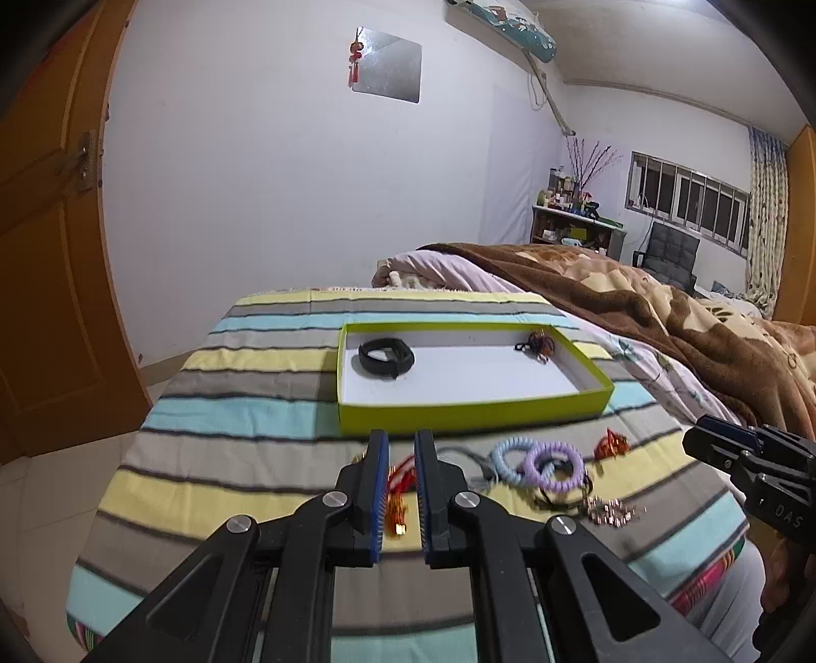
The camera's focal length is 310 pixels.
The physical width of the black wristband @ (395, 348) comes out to 5.8 cm.
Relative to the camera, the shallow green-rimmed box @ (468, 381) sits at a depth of 33.3 cm.
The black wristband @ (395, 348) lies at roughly 35.7 cm from the camera.
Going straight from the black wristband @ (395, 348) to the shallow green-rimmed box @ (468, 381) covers 9.0 cm.
